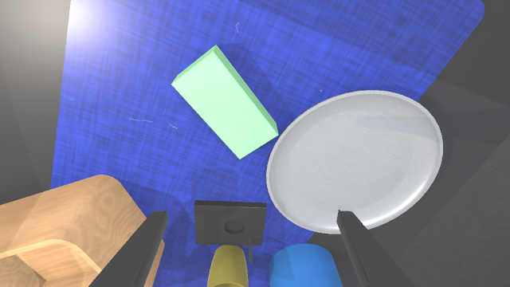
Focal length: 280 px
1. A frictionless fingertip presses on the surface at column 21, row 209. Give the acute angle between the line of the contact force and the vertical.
90°
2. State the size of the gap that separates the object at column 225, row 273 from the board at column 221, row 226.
6 millimetres
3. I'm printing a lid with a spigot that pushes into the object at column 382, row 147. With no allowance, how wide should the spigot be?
175 millimetres
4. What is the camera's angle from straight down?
31°
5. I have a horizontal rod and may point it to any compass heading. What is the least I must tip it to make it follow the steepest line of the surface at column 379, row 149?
0°
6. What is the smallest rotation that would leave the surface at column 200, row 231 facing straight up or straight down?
0°
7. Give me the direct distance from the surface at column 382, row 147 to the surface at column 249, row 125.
146 millimetres
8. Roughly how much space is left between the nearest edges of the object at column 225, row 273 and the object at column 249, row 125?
147 millimetres
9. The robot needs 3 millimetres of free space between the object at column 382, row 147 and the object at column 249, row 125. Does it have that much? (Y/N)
Y
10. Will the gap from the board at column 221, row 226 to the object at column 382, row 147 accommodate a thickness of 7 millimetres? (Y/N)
Y
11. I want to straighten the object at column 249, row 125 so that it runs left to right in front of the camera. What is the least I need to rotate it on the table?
54°
